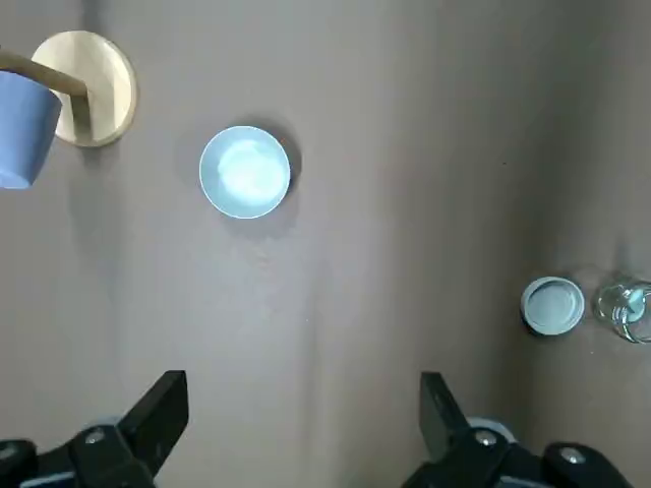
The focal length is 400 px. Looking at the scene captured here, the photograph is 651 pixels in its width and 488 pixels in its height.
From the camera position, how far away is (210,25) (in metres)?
0.53

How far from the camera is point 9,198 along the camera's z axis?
57.5 centimetres

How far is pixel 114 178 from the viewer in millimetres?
566

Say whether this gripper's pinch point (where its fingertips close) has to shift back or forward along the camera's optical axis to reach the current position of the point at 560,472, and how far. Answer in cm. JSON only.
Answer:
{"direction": "back", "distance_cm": 7.1}

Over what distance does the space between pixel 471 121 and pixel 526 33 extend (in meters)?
0.13

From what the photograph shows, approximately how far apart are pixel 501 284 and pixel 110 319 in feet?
1.95

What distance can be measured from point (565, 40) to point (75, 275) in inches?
30.20

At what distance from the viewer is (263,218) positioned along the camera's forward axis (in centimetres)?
57.0

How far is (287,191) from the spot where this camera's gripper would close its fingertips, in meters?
0.43

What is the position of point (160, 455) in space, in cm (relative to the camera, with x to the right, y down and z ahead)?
(-5.0, 6.2, 11.7)

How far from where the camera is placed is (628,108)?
0.53 metres

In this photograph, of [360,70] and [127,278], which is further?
[127,278]

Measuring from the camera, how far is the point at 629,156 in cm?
54.2

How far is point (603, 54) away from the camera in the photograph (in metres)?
0.52

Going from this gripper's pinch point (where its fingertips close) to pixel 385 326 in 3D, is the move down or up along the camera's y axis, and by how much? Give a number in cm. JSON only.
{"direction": "down", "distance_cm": 6.5}

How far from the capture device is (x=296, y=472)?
639mm

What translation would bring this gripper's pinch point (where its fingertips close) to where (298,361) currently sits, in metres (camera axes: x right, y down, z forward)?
(-0.036, 0.121, 0.450)

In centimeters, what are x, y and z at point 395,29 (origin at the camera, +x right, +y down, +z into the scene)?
(9.0, -29.2, 52.1)

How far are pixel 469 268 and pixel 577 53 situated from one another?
320mm

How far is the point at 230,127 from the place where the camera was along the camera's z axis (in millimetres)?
525

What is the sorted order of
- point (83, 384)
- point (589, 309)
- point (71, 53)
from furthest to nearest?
point (83, 384) > point (589, 309) > point (71, 53)

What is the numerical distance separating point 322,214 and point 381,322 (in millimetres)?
185

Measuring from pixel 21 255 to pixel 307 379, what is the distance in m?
0.47

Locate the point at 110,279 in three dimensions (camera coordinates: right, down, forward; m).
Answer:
(-0.327, 0.044, 0.592)

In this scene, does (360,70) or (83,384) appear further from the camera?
(83,384)

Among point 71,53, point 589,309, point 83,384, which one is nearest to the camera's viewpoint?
point 71,53
